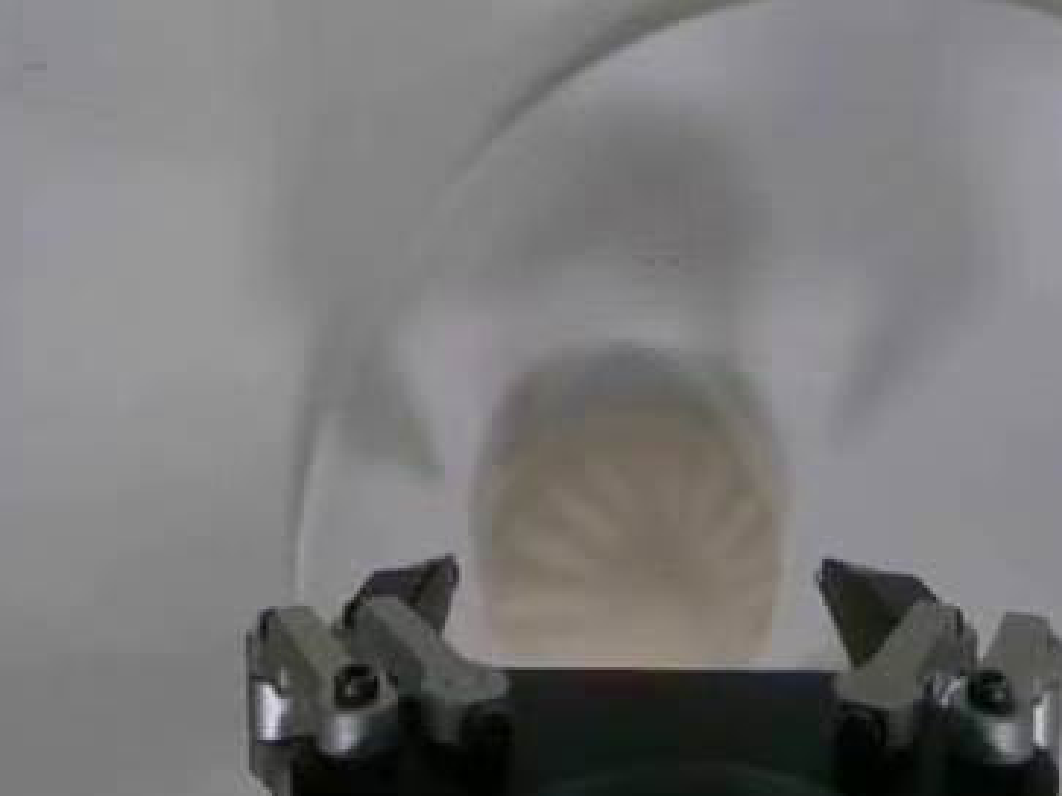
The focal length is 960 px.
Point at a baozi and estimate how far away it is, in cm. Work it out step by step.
Position in the image: (630, 496)
Endpoints: (475, 526), (779, 526)
Apparent size = 779 − 475 = 304 px
Real size ≈ 8.6 cm
Depth = focal length × real size / apparent size = 960 × 8.6 / 304 = 27.2 cm
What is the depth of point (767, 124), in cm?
26.0
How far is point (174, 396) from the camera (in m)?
0.260
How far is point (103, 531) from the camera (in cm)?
25.8
